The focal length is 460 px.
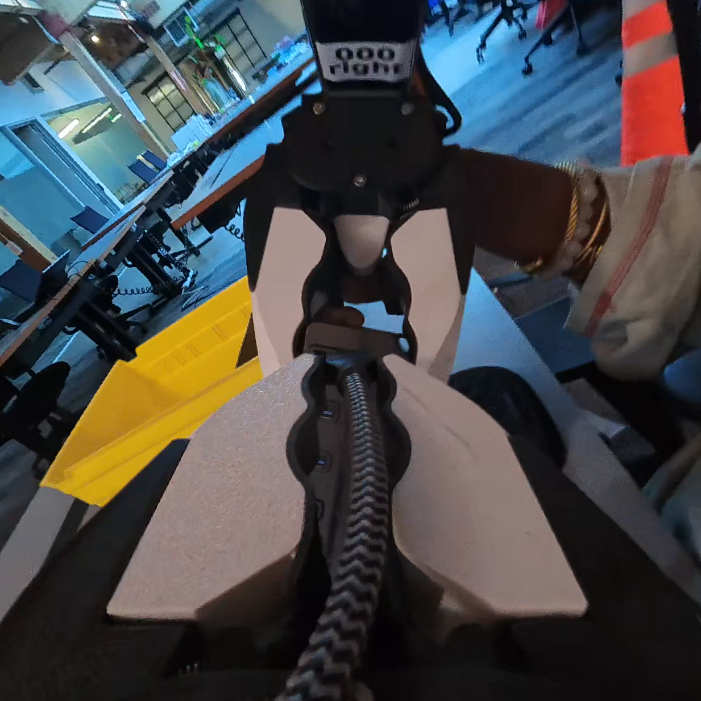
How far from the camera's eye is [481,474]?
8.3cm

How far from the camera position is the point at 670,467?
282mm

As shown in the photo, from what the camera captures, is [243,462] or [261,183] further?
[261,183]

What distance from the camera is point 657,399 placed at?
411mm

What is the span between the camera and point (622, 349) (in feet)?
0.998

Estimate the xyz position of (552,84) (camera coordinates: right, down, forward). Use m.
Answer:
(1.153, -1.482, 2.775)

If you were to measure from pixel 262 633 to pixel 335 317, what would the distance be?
183mm

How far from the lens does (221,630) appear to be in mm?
59

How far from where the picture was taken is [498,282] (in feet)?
5.430

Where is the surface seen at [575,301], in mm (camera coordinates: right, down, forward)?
(148, -30, 305)

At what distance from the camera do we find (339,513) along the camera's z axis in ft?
0.489

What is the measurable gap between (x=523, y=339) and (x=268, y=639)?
1.101 ft

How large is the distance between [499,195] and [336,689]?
275mm

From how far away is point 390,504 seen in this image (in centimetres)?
7.7
